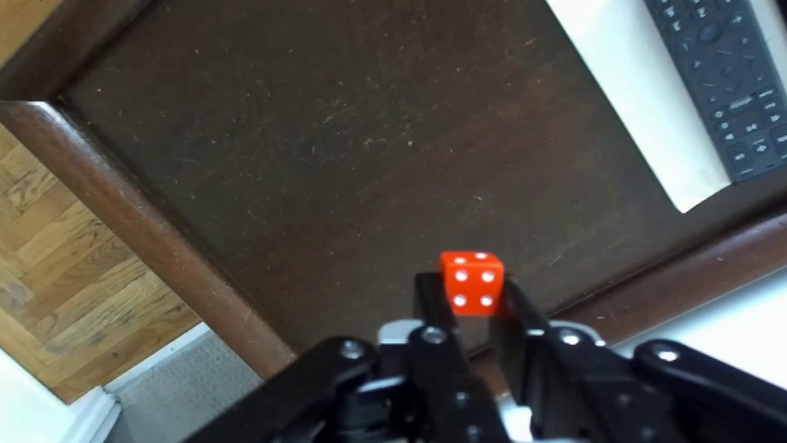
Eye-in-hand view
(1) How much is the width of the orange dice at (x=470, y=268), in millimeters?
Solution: Side to side, the width of the orange dice at (x=470, y=268) is about 16 mm.
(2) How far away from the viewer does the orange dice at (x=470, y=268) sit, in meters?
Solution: The orange dice at (x=470, y=268) has a depth from the camera of 0.158 m.
